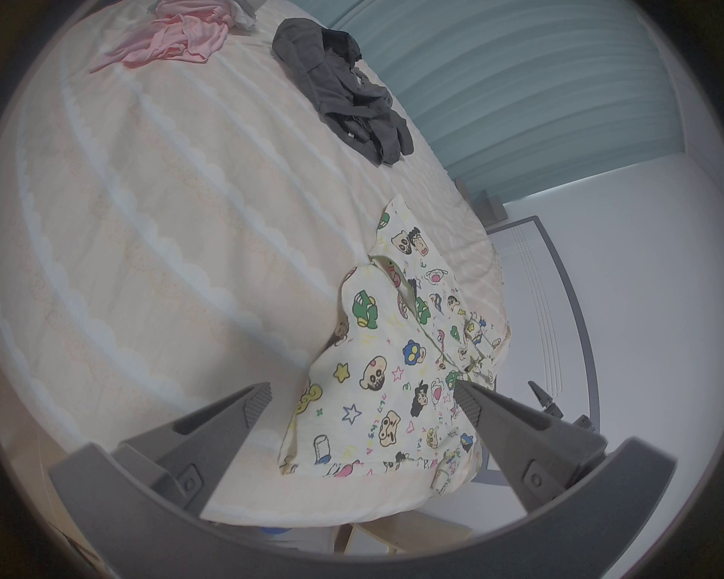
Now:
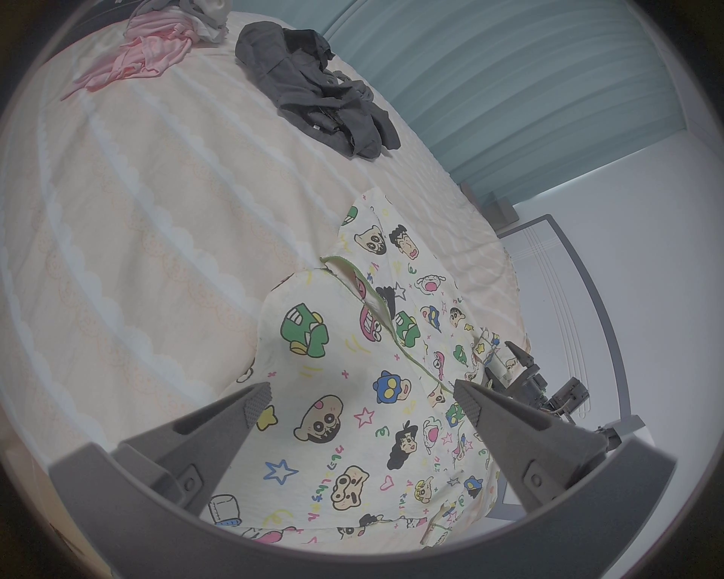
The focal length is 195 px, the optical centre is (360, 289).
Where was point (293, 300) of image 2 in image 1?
[358, 287]
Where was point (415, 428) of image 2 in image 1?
[426, 386]
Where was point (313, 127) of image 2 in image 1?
[348, 134]
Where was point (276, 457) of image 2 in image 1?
[349, 402]
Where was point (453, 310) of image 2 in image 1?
[450, 297]
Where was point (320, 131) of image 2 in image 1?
[354, 139]
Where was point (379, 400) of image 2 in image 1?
[406, 362]
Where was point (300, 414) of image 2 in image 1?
[362, 369]
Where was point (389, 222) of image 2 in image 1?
[408, 225]
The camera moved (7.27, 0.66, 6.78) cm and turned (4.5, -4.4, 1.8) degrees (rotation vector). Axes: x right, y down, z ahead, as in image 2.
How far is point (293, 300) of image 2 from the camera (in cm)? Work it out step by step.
In image 1: (358, 287)
Lens distortion: small
Corrected for the turn = (358, 287) rotated by (-4.5, 4.4, -1.8) degrees = (373, 302)
Shift in x = 373 − 293 = 80 px
Pixels from centre = 373 − 360 = 13 px
Depth = (focal length × move right − pixels from centre × move ahead) / shift = (195 × 7.27 − 13 × 6.78) / 80 = (1417.65 − 88.14) / 80 = 1329.51 / 80 = 16.6 cm
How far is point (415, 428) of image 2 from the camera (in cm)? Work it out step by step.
In image 1: (426, 386)
Lens distortion: too large to triangulate
Estimated depth ≈ 21.9 cm
